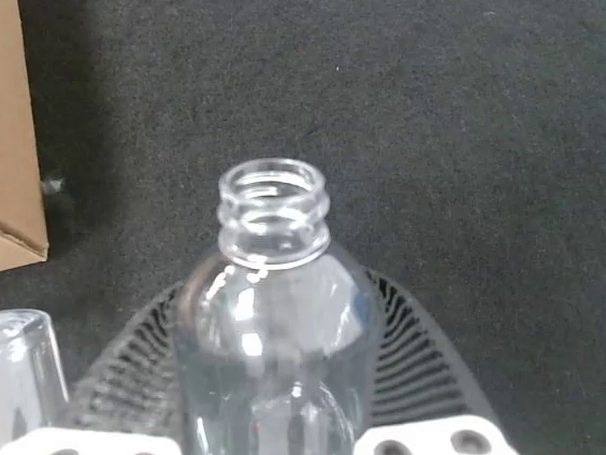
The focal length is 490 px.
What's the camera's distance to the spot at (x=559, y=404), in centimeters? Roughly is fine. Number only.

19

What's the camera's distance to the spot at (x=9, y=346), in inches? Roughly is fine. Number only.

7

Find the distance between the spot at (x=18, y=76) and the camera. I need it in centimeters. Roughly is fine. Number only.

21

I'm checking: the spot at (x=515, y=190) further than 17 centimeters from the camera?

Yes

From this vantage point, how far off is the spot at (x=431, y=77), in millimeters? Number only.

234

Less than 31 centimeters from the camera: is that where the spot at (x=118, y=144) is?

Yes

